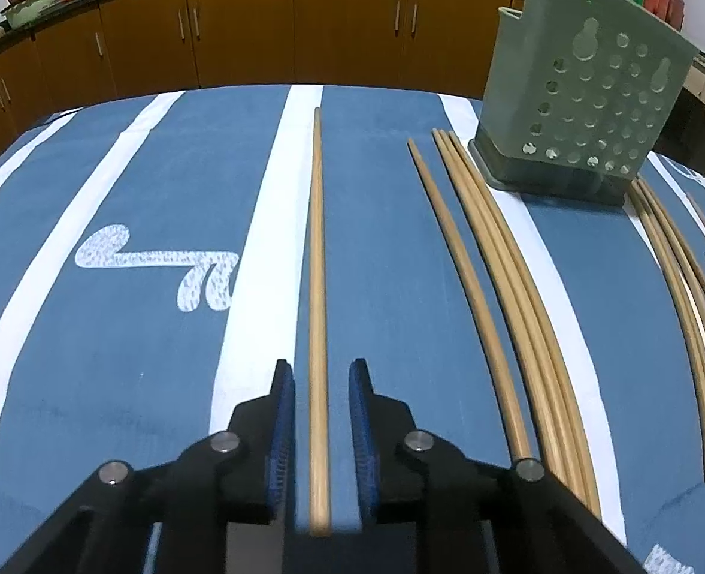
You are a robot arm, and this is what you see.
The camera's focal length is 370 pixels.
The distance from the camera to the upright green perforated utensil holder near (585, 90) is 15.5 cm.
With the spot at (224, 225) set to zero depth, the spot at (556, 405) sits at -5.3 cm.
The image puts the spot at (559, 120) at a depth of 17.4 cm.
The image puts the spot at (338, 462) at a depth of 11.2 cm.
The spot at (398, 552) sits 9.4 cm from the camera.
